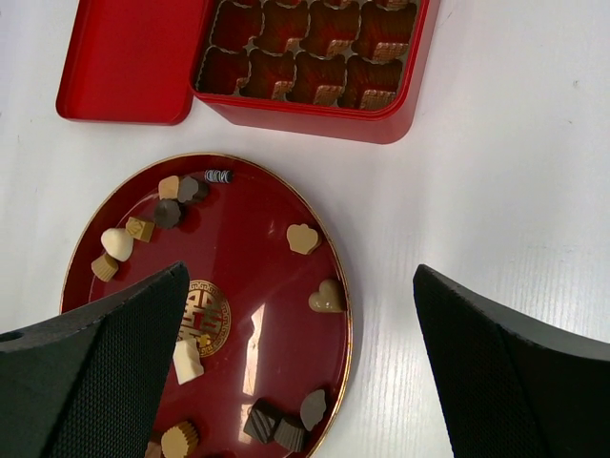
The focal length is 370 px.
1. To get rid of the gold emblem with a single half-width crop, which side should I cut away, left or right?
Left.
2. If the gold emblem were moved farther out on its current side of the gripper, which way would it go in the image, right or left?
Left.
